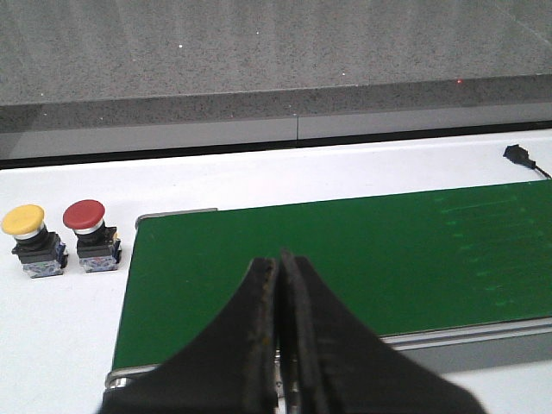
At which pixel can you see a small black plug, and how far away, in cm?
(517, 154), 56.4 cm

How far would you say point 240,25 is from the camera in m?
0.706

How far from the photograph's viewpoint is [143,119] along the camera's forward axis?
0.553 m

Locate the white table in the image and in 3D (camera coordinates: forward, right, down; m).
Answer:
[52,345], at (0.389, -0.205, 0.144)

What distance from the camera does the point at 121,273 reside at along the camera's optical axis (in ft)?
1.480

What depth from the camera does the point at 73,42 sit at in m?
0.663

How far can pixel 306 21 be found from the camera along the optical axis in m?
0.713

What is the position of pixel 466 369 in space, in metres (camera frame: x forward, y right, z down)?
(0.361, 0.160, 0.154)

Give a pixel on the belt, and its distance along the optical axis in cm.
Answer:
(345, 258), 37.0 cm

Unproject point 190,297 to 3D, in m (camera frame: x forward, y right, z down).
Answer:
(0.345, -0.070, 0.089)

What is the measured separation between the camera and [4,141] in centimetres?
56.7

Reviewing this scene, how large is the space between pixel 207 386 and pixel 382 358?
0.029 meters

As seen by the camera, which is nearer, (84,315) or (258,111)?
(84,315)

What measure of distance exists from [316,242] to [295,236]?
2.0 cm

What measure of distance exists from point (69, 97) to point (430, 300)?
47.7 centimetres

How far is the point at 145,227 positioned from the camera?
1.326ft

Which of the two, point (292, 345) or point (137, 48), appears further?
point (137, 48)

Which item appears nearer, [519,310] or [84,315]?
[519,310]

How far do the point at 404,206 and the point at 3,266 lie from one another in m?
0.428

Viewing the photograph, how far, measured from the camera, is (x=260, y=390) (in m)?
0.062
